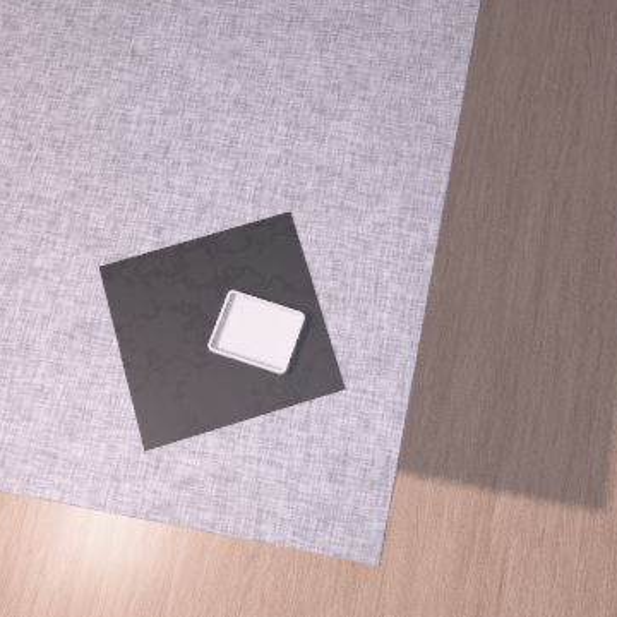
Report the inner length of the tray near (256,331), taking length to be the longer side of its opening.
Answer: 11 cm.
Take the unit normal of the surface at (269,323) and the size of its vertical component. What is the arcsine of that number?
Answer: 90°.
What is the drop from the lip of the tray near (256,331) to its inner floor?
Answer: 1 cm.
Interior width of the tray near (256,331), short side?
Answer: 9 cm.
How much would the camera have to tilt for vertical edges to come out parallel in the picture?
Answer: 73°.
